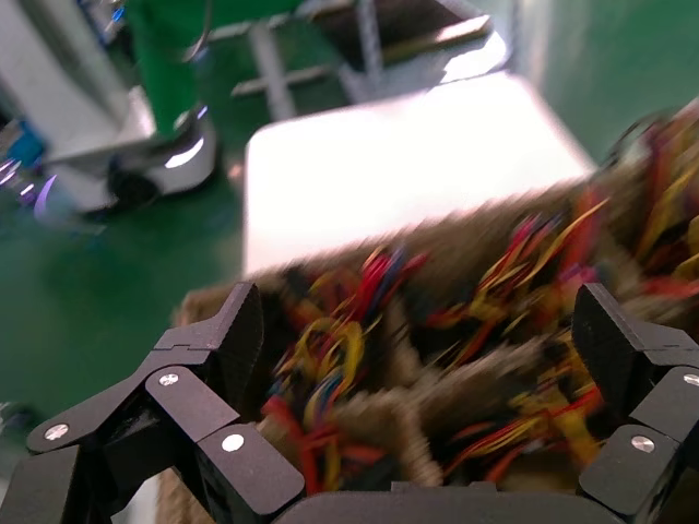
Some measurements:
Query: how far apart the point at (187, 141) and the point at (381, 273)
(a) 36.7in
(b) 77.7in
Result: (b)
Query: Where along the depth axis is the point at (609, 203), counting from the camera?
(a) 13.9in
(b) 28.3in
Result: (a)
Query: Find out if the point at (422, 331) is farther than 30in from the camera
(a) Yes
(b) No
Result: (b)
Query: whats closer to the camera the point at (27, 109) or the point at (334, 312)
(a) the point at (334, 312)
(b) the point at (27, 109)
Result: (a)
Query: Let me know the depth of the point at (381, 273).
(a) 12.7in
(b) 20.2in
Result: (a)
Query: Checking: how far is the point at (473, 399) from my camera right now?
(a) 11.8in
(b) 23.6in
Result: (a)
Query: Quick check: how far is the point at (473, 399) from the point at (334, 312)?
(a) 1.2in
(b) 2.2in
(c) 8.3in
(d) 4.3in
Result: (d)
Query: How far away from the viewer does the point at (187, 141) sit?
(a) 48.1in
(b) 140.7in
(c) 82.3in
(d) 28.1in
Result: (c)
